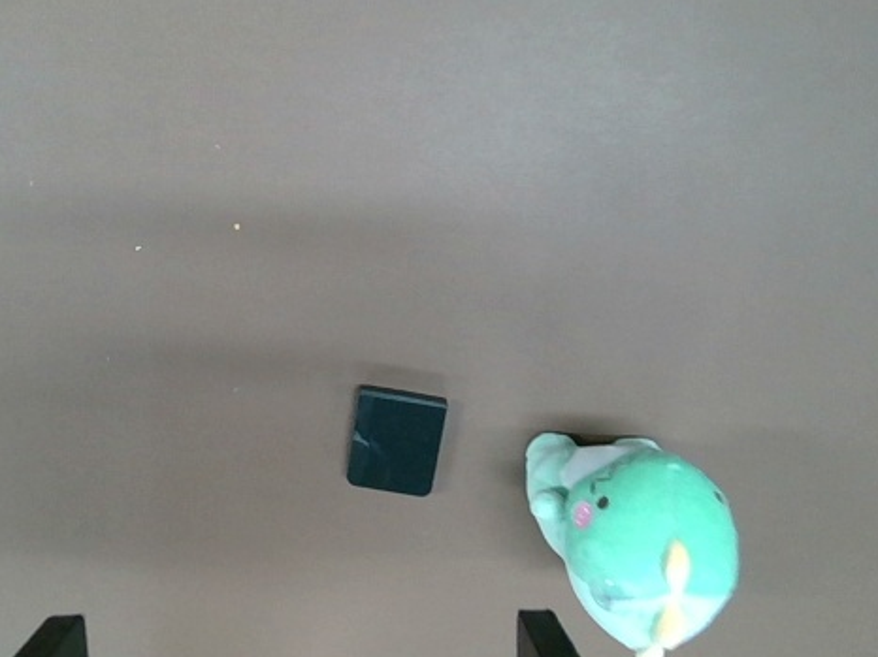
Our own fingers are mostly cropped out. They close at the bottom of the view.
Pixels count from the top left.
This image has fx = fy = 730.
gripper tip distance to the plush: 0.32 m.
